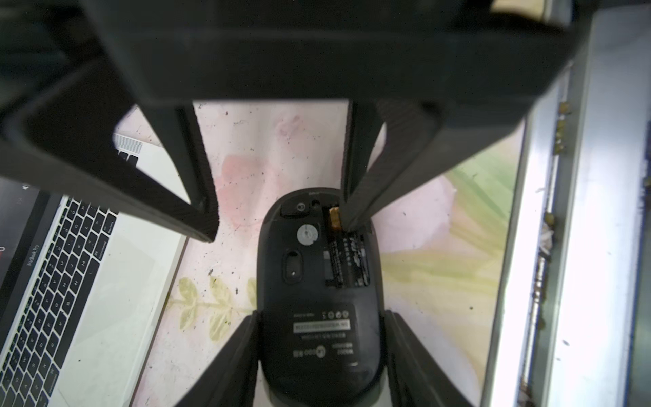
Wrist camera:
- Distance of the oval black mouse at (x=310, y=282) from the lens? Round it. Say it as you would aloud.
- Four inches
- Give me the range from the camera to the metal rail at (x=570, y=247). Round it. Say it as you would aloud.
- Four inches
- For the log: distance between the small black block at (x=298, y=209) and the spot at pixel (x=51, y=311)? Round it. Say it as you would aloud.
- Twelve inches
